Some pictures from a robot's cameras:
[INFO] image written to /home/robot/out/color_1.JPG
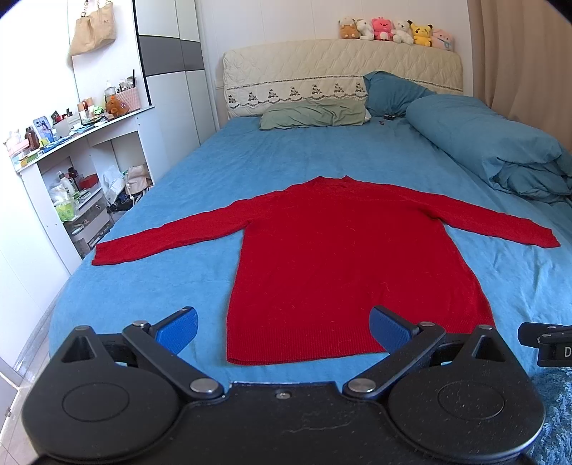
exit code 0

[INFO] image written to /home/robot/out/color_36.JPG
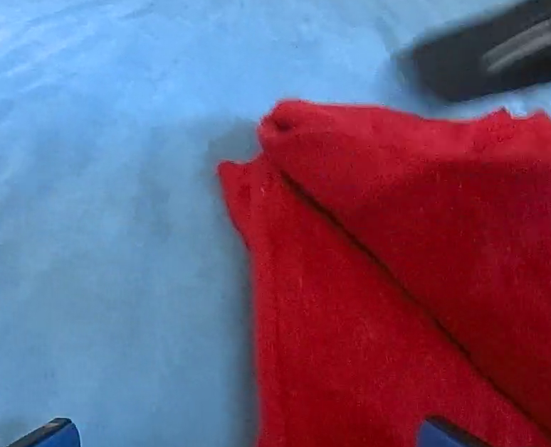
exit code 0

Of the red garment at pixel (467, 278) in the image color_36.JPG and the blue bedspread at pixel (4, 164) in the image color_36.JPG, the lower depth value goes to the red garment.
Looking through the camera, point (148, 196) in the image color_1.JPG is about 795 mm away.
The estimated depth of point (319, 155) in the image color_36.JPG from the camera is 223 mm.
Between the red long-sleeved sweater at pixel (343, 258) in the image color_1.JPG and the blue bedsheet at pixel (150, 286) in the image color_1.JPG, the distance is 344 mm.
